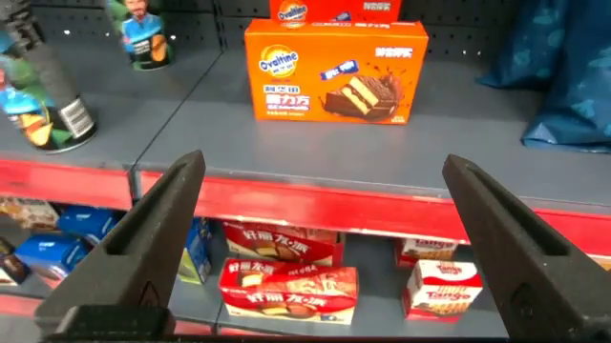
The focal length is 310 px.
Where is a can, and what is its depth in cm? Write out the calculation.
Pixel: (135, 14)
Opposite edges: (121, 37), (163, 26)
Apparent size = √((163 − 121)² + (37 − 26)²) = 43 px
Real size ≈ 5.9 cm
Distance from the camera = focal length × real size ÷ apparent size = 310 × 5.9 ÷ 43 = 42.5 cm
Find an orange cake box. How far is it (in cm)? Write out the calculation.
Pixel: (334, 70)
Opposite edges: (248, 69), (419, 74)
Apparent size = √((419 − 248)² + (74 − 69)²) = 171 px
Real size ≈ 17.5 cm
Distance from the camera = focal length × real size ÷ apparent size = 310 × 17.5 ÷ 171 = 31.7 cm
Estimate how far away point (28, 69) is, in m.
0.28
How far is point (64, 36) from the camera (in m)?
0.53
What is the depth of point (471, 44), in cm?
47.6
